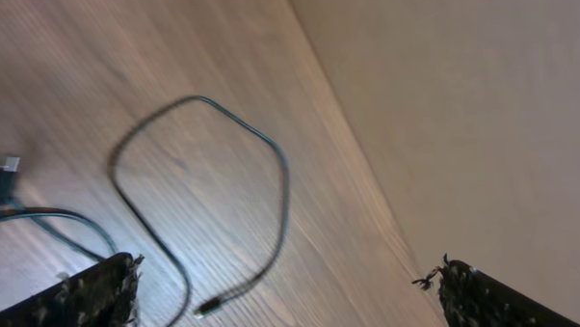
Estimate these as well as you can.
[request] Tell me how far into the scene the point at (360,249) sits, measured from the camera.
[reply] 20.2 inches, roughly.
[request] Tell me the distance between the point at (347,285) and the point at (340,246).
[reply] The distance is about 2.5 inches.
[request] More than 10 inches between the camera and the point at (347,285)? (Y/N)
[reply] Y
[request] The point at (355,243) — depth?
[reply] Looks like 20.0 inches.
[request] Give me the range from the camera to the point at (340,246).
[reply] Roughly 19.2 inches from the viewpoint.
